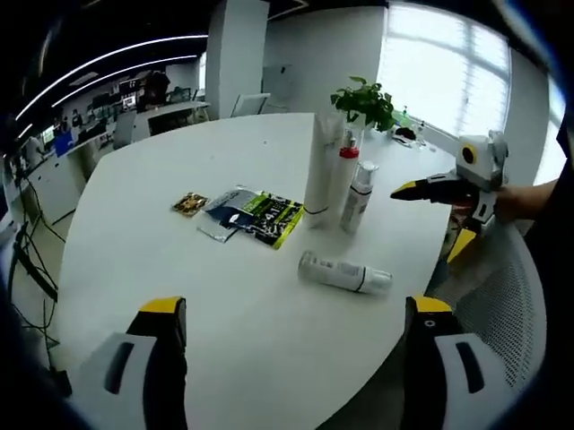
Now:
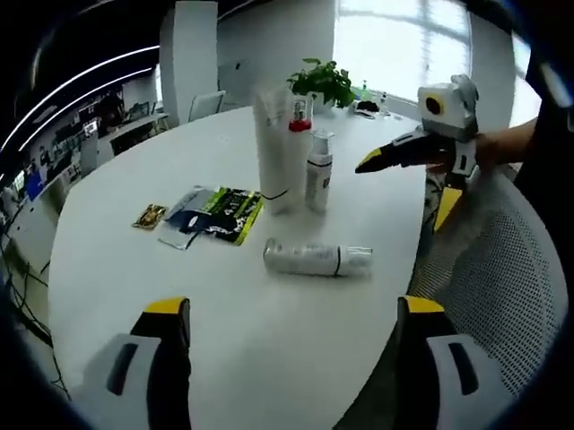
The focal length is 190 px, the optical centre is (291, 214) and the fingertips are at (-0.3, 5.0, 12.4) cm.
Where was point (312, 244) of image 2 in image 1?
[343, 261]
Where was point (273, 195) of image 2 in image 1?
[314, 211]
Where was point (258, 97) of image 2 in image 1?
[319, 123]
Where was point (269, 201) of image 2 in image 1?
[310, 215]
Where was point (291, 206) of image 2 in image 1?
[327, 222]
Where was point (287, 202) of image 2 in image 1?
[324, 218]
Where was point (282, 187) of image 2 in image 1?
[323, 205]
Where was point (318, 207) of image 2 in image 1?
[351, 228]
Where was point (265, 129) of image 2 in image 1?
[320, 153]
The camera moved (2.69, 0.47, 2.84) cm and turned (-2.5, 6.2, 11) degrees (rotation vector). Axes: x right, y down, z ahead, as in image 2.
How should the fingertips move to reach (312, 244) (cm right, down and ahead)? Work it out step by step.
Same point in image 1: (343, 261)
Lens distortion: too large to triangulate
Depth by eye: about 21.2 cm
Right of the camera = (x - centre x) * depth / focal length = (312 - 291) * 21.2 / 190 = 2.3 cm
Down from the camera = (y - centre y) * depth / focal length = (244 - 214) * 21.2 / 190 = 3.3 cm
From the fingertips = (right, down, depth) - fingertips = (2.3, 3.3, 21.2) - (-0.3, 5.0, 12.4) = (2.6, -1.7, 8.8) cm
Between the fingers? no
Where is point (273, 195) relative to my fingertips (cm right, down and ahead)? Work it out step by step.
Same point in image 1: (314, 211)
Lens distortion: small
Without the rotation = (314, 211) rotated by (2.5, -6.2, -11) degrees = (292, 200)
Parallax in x = 292 - 273 = 19 px
Pixels from centre = 292 - 291 = 1 px
Depth = (focal length * move right - pixels from centre * move ahead) / parallax = (190 * 2.69 - 1 * 2.84) / 19 = (511.1 - 2.84) / 19 = 508.26 / 19 = 26.8 cm
Right of the camera = (x - centre x) * depth / focal length = (273 - 291) * 26.8 / 190 = -2.5 cm
Down from the camera = (y - centre y) * depth / focal length = (195 - 214) * 26.8 / 190 = -2.7 cm
From the fingertips = (right, down, depth) - fingertips = (-2.5, -2.7, 26.8) - (-0.3, 5.0, 12.4) = (-2.2, -7.7, 14.4) cm
Between the fingers? no
